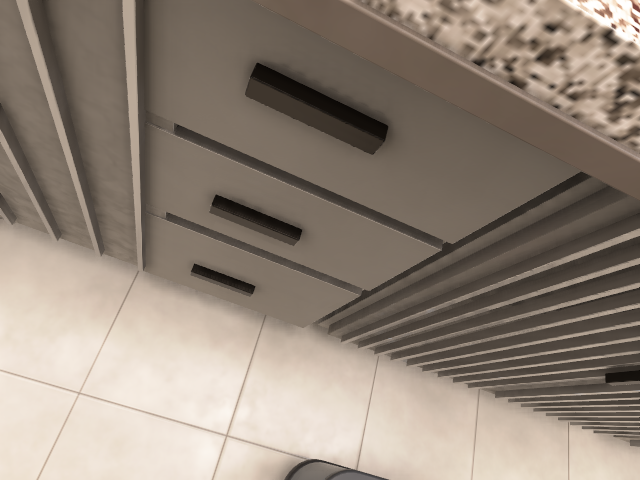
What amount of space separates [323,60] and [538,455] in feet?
3.98

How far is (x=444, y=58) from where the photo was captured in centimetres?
23.1

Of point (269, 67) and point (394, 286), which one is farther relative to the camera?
point (394, 286)

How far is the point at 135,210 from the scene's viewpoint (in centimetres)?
62.1

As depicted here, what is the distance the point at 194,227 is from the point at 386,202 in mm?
333

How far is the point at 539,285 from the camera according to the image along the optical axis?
1.738 feet

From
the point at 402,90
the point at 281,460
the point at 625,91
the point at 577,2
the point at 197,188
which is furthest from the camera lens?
the point at 281,460

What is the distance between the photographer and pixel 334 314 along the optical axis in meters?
0.94

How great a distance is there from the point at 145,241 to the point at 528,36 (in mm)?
689

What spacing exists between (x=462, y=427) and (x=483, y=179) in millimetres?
896

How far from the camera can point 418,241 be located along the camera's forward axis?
1.722 ft

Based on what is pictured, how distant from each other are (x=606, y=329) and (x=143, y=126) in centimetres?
61.9

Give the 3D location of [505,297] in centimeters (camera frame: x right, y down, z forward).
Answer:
(24.6, 7.6, 57.9)

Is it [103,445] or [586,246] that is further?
[103,445]

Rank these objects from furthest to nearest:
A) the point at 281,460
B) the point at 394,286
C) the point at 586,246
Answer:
1. the point at 281,460
2. the point at 394,286
3. the point at 586,246

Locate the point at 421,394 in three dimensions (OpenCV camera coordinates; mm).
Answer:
(253, 385, 1087)

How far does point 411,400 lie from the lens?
1072 millimetres

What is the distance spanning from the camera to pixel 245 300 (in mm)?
921

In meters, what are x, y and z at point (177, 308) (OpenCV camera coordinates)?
(-0.313, 0.150, 0.958)

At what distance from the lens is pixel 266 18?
307 mm

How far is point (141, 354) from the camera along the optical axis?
0.90 meters

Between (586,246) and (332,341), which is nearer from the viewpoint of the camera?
(586,246)

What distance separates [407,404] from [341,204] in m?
0.74
